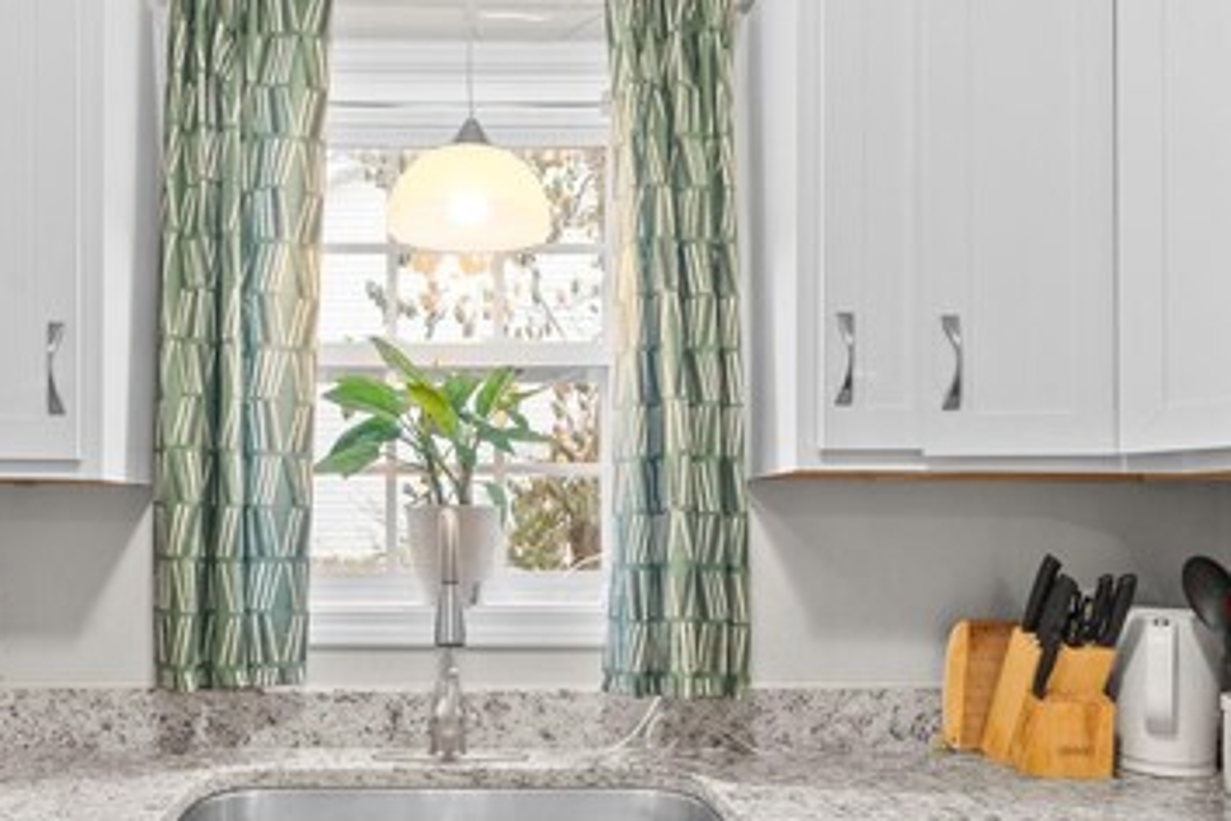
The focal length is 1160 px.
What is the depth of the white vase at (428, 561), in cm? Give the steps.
Edges: (469, 505), (469, 606)
True size ~ 16.9 cm
Size in the image = 606 - 505 = 101 px
Distance from the camera = focal length * true size / size in the image = 1160 * 16.9 / 101 = 194.1 cm
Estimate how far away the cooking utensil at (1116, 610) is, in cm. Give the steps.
Edges: (1120, 573), (1100, 646)
True size ~ 12.2 cm
Size in the image = sqrt((1120 - 1100)**2 + (646 - 573)**2) = 76 px
Distance from the camera = focal length * true size / size in the image = 1160 * 12.2 / 76 = 186.2 cm
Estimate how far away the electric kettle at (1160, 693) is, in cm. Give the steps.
Edges: (1167, 607), (1167, 777)
True size ~ 27.1 cm
Size in the image = 777 - 607 = 170 px
Distance from the camera = focal length * true size / size in the image = 1160 * 27.1 / 170 = 184.9 cm
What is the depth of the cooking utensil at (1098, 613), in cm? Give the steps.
Edges: (1104, 574), (1090, 644)
True size ~ 11.7 cm
Size in the image = sqrt((1104 - 1090)**2 + (644 - 574)**2) = 71 px
Distance from the camera = focal length * true size / size in the image = 1160 * 11.7 / 71 = 191.2 cm
